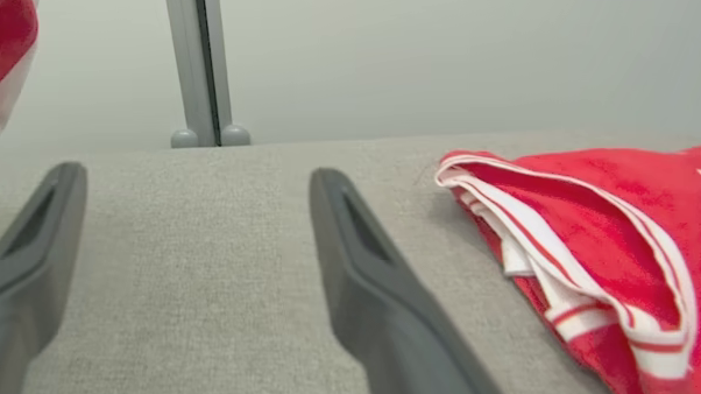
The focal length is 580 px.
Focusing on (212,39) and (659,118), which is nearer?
(212,39)

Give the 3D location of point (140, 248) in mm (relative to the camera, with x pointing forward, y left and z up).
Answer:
(329, 126, -32)

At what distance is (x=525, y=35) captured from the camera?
0.710 metres

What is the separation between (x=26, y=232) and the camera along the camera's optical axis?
0.263ft

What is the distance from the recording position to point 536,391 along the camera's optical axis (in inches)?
10.66

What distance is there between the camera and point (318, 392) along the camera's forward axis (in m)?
0.258

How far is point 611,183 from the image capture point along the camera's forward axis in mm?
351

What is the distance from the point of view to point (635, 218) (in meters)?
0.318

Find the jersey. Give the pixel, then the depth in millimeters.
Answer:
(686, 251), 315 millimeters

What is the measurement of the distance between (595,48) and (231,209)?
1.753 ft

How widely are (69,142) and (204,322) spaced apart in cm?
56.7

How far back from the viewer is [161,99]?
71.5cm

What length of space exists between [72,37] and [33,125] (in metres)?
0.153

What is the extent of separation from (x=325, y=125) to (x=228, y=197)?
0.383 meters

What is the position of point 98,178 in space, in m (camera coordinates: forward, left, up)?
(0.411, 0.194, 0.013)

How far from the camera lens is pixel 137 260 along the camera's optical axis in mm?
322

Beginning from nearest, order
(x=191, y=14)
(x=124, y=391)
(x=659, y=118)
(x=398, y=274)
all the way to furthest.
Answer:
(x=398, y=274) < (x=124, y=391) < (x=191, y=14) < (x=659, y=118)

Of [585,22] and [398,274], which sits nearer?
[398,274]
